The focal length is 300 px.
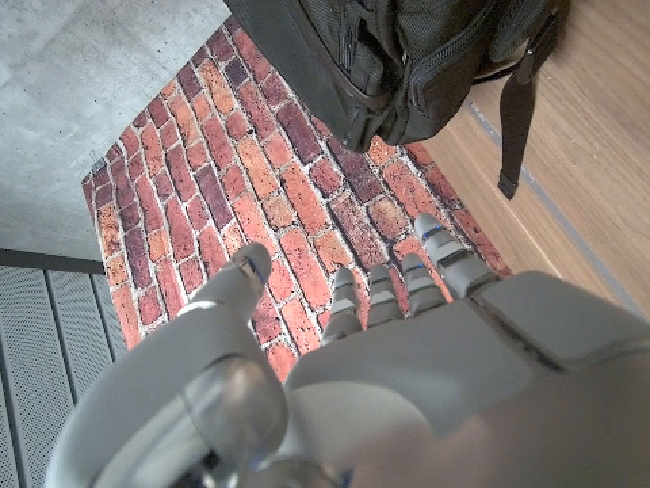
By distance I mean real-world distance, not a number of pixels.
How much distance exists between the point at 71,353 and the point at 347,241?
4.602 ft

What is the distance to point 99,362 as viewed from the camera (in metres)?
1.41

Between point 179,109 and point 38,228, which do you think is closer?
point 179,109

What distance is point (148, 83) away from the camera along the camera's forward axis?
3.587 feet

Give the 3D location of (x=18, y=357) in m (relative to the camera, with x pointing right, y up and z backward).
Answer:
(-1.162, -0.397, -1.193)

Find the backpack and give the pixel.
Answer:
(400, 56)

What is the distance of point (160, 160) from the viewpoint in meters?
0.94

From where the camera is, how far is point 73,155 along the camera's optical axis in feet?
3.83

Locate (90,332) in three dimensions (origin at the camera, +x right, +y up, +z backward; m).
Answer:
(-1.096, -0.384, -1.456)

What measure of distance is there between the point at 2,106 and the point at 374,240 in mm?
1165

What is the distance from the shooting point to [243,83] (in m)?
0.88

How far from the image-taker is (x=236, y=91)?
0.89 meters

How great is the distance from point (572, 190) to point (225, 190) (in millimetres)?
732

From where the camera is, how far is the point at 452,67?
8.37 inches

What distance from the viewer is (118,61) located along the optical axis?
3.277 feet

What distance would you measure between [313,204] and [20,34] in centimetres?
89.2

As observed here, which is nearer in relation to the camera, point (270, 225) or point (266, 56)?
point (266, 56)

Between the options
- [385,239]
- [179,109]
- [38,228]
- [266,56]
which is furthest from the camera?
[38,228]
